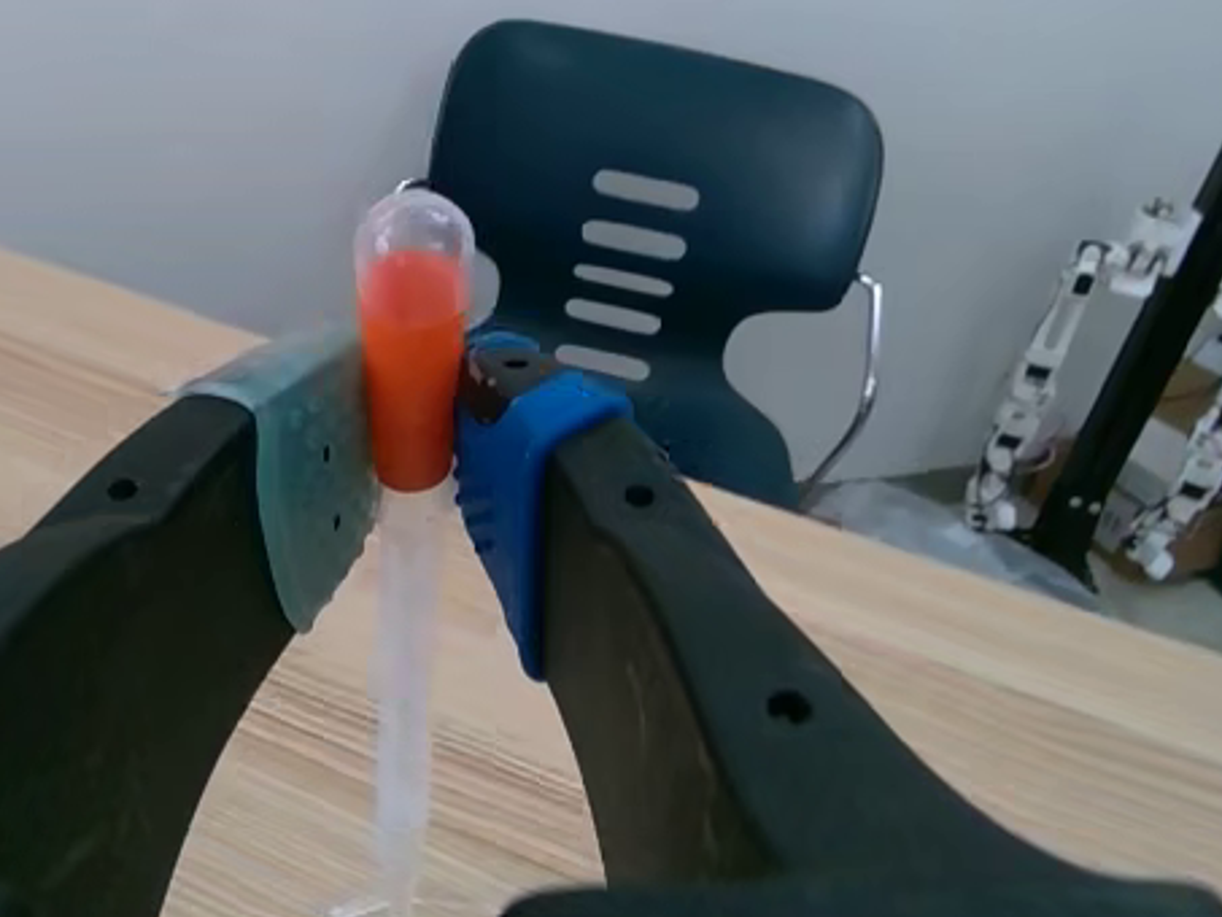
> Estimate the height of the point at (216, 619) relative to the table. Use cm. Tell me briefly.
Relative to the table, the height of the point at (216, 619) is 21.7 centimetres.
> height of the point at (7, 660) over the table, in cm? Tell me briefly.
Relative to the table, the height of the point at (7, 660) is 23.1 centimetres.
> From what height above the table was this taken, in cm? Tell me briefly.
The lens's height over the table is 28.5 centimetres.
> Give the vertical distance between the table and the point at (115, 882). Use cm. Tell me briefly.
Measured up from the table, the point at (115, 882) is at 20.8 centimetres.
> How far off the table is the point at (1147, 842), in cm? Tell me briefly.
Relative to the table, the height of the point at (1147, 842) is 0.0 centimetres.
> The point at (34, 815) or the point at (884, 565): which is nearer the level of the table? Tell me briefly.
The one that's lower is the point at (884, 565).
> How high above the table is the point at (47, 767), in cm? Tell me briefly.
Measured up from the table, the point at (47, 767) is at 22.2 centimetres.
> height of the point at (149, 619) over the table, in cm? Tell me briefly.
The point at (149, 619) is 22.4 centimetres above the table.
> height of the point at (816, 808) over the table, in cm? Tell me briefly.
Measured up from the table, the point at (816, 808) is at 23.9 centimetres.
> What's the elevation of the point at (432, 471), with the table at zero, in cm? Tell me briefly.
Measured up from the table, the point at (432, 471) is at 21.6 centimetres.
